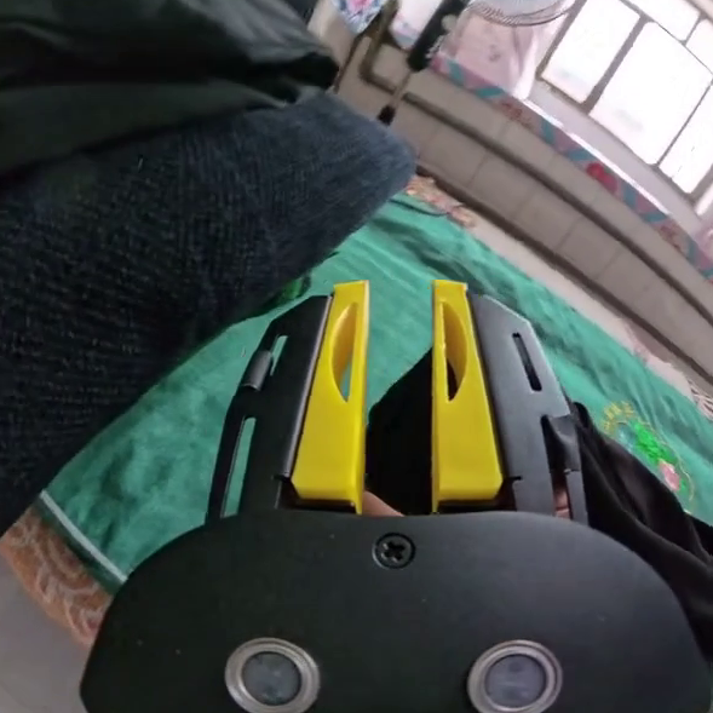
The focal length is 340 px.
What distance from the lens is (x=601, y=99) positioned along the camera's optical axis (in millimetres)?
2379

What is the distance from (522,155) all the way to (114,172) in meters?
1.78

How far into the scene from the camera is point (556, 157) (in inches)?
50.35

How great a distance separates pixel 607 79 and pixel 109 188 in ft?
14.77

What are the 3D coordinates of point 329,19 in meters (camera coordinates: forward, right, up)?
(0.940, -0.165, 1.333)

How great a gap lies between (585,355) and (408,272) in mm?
516

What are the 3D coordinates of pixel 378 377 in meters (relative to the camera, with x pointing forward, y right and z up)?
(0.477, 0.030, -0.029)

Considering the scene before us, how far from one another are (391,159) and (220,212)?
23.3 cm

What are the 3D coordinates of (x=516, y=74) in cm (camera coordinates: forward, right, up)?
(193.1, 126.7, 227.1)

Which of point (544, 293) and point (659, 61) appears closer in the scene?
point (544, 293)

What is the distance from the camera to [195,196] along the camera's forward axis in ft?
0.52

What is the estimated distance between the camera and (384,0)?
0.98 meters

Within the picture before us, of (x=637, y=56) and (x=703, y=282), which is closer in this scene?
(x=703, y=282)

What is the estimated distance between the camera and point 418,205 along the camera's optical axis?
898 mm

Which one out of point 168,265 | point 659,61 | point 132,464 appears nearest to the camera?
point 168,265

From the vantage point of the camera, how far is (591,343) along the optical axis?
784 millimetres

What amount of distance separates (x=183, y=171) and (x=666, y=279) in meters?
2.25

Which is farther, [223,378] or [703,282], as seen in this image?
[703,282]

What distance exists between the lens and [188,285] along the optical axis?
0.17 m

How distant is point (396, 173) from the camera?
1.103 feet

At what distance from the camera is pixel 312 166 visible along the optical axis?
22.8 cm

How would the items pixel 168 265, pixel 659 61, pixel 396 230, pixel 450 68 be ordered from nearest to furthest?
pixel 168 265 → pixel 396 230 → pixel 450 68 → pixel 659 61

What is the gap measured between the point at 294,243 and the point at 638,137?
4.54m
